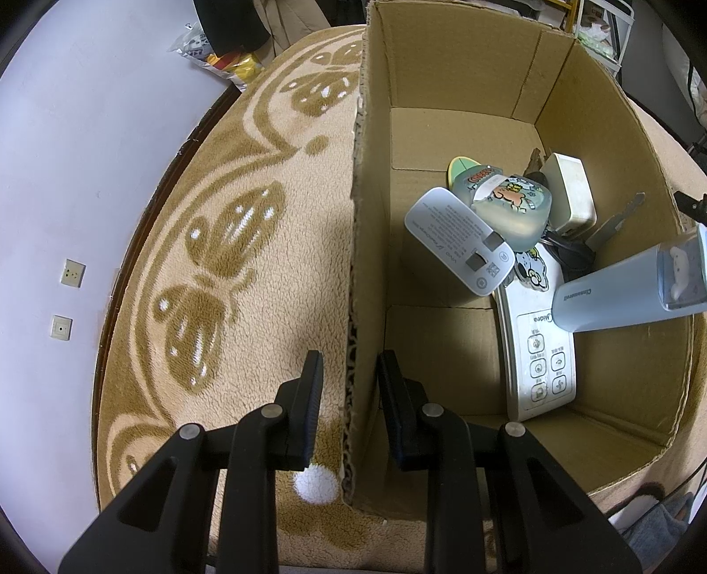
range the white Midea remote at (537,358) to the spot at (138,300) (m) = 0.366
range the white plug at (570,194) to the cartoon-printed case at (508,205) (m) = 0.056
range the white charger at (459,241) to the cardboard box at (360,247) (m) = 0.058
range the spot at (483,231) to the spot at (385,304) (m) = 0.071
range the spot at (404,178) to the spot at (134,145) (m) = 1.011
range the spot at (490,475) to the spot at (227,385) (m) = 0.192
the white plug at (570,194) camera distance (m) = 0.117
